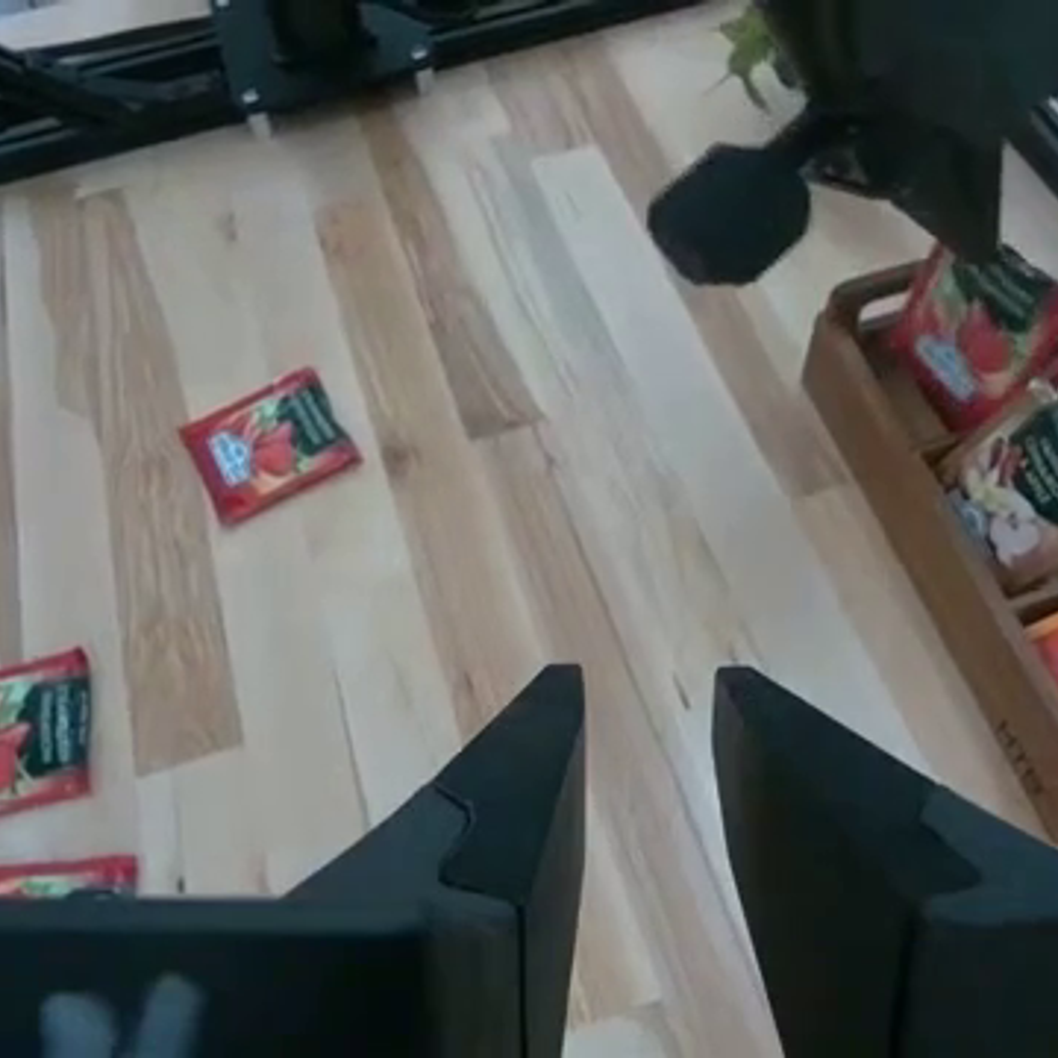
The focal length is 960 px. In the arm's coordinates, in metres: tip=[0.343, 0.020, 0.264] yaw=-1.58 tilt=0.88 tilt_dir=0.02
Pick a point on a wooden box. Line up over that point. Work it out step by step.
Wooden box: at (886, 427)
Going straight down, the gripper lands at: (620, 963)
Gap right in the image ~ 0.119 m
Gap up in the image ~ 0.206 m
Image right, in the arm's axes = (cos(yaw), sin(yaw)) = (cos(-1.58), sin(-1.58)) = (-0.009, -1.000)
Image up, in the arm's axes = (-sin(yaw), cos(yaw)) = (1.000, -0.009)
Move = gap right * image right + gap up * image up = 0.119 * (-0.009, -1.000) + 0.206 * (1.000, -0.009) = (0.205, -0.121) m
Goal = tip + move = (0.343, 0.020) + (0.205, -0.121) = (0.548, -0.101) m
Distance to move = sqrt(0.205**2 + (-0.121)**2) = 0.238 m
Already lined up (within 0.02 m)? 0.238 >= 0.02, so no
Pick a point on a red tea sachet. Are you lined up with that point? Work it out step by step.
Red tea sachet: at (4, 721)
Going straight down, the gripper lands at: (620, 963)
Gap right in the image ~ -0.259 m
Gap up in the image ~ 0.095 m
Image right, in the arm's axes = (cos(yaw), sin(yaw)) = (cos(-1.58), sin(-1.58)) = (-0.009, -1.000)
Image up, in the arm's axes = (-sin(yaw), cos(yaw)) = (1.000, -0.009)
Move = gap right * image right + gap up * image up = -0.259 * (-0.009, -1.000) + 0.095 * (1.000, -0.009) = (0.097, 0.258) m
Goal = tip + move = (0.343, 0.020) + (0.097, 0.258) = (0.440, 0.278) m
Distance to move = sqrt(0.097**2 + 0.258**2) = 0.276 m
Lined up (within 0.02 m)? 0.276 >= 0.02, so no
